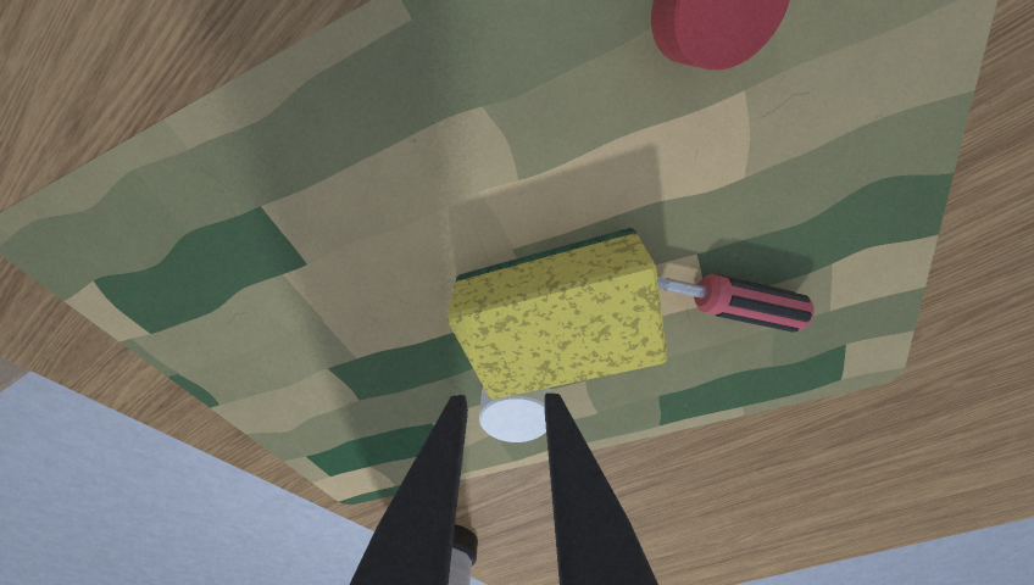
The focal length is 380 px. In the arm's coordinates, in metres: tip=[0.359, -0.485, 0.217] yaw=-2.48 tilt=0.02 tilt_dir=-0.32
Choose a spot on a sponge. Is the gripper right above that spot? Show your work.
Sponge: at (561, 315)
Spot straight below the gripper: (511, 211)
Offset right in the image ≈ 0.025 m
Offset up in the image ≈ -0.038 m
Image right, in the arm's axes = (cos(yaw), sin(yaw)) = (cos(-2.48), sin(-2.48)) = (-0.789, -0.614)
Image up, in the arm's axes = (-sin(yaw), cos(yaw)) = (0.614, -0.789)
Move = offset right × image right + offset up × image up = 0.025 × (-0.789, -0.614) + (-0.038) × (0.614, -0.789) = (-0.043, 0.015) m
Goal = tip + move = (0.359, -0.485) + (-0.043, 0.015) = (0.316, -0.470) m
Length of the move = √((-0.043)² + 0.015²) = 0.046 m
Lined up (within 0.02 m)? 0.046 ≥ 0.02, so no
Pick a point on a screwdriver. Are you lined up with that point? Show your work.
Screwdriver: at (746, 301)
Spot straight below the gripper: (511, 211)
Offset right in the image ≈ 0.127 m
Offset up in the image ≈ -0.045 m
Image right, in the arm's axes = (cos(yaw), sin(yaw)) = (cos(-2.48), sin(-2.48)) = (-0.789, -0.614)
Image up, in the arm's axes = (-sin(yaw), cos(yaw)) = (0.614, -0.789)
Move = offset right × image right + offset up × image up = 0.127 × (-0.789, -0.614) + (-0.045) × (0.614, -0.789) = (-0.128, -0.042) m
Goal = tip + move = (0.359, -0.485) + (-0.128, -0.042) = (0.231, -0.527) m
Length of the move = √((-0.128)² + (-0.042)²) = 0.135 m
Lined up (within 0.02 m)? 0.135 ≥ 0.02, so no
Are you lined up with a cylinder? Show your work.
Cylinder: at (715, 29)
Spot straight below the gripper: (511, 211)
Offset right in the image ≈ 0.073 m
Offset up in the image ≈ 0.079 m
Image right, in the arm's axes = (cos(yaw), sin(yaw)) = (cos(-2.48), sin(-2.48)) = (-0.789, -0.614)
Image up, in the arm's axes = (-sin(yaw), cos(yaw)) = (0.614, -0.789)
Move = offset right × image right + offset up × image up = 0.073 × (-0.789, -0.614) + 0.079 × (0.614, -0.789) = (-0.009, -0.107) m
Goal = tip + move = (0.359, -0.485) + (-0.009, -0.107) = (0.350, -0.592) m
Length of the move = √((-0.009)² + (-0.107)²) = 0.107 m
Lined up (within 0.02 m)? 0.107 ≥ 0.02, so no
